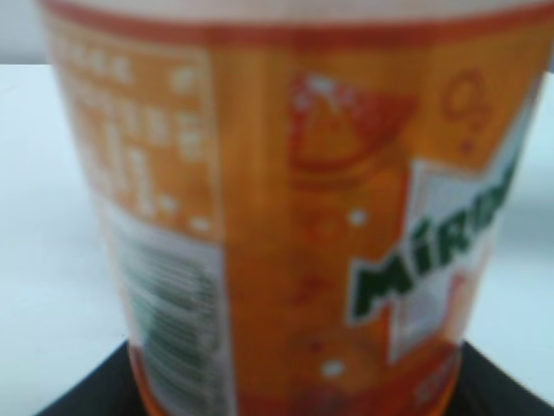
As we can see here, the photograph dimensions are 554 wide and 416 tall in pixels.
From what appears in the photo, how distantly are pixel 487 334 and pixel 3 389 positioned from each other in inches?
8.17

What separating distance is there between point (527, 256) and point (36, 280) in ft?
0.83

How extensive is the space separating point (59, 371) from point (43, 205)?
13.4cm

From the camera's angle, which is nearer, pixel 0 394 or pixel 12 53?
pixel 0 394

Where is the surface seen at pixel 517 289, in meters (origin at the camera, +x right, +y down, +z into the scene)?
(0.114, 0.038, 0.237)

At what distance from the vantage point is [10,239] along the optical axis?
29.2 cm

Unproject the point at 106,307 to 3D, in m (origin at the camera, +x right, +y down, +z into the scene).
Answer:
(-0.084, 0.049, 0.246)

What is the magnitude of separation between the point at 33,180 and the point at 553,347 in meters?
0.32

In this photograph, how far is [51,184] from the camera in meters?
0.34

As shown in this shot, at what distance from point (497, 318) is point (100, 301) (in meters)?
0.19

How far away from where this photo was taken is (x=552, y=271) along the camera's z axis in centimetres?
24.5

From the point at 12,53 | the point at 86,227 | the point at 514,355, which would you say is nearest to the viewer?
the point at 514,355

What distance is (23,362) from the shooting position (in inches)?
8.80

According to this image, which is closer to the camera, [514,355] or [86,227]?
[514,355]

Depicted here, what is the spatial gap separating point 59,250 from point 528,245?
25.4 cm

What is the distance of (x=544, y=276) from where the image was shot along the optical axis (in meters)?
0.24

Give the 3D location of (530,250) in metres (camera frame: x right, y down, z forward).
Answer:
(0.130, 0.022, 0.257)

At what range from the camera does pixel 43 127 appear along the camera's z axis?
0.40 meters

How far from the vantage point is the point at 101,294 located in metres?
0.25

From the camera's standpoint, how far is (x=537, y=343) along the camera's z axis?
8.38 inches

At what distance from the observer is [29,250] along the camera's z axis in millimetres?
283

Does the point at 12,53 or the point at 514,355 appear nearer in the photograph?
the point at 514,355

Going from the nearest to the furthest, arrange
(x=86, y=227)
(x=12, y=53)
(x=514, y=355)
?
1. (x=514, y=355)
2. (x=86, y=227)
3. (x=12, y=53)
